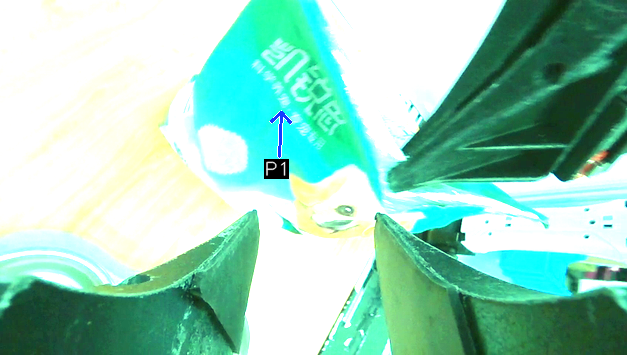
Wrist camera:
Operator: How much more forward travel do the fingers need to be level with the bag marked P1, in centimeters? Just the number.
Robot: 5.3
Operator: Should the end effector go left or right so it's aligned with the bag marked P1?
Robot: left
